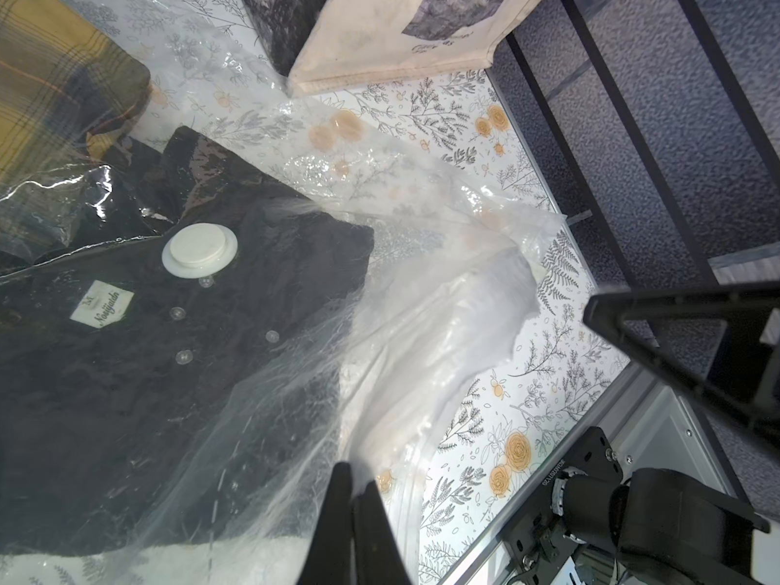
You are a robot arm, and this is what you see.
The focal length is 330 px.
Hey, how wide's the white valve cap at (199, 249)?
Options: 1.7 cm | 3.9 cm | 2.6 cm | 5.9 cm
5.9 cm
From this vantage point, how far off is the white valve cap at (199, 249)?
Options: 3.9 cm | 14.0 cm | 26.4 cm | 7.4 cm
26.4 cm
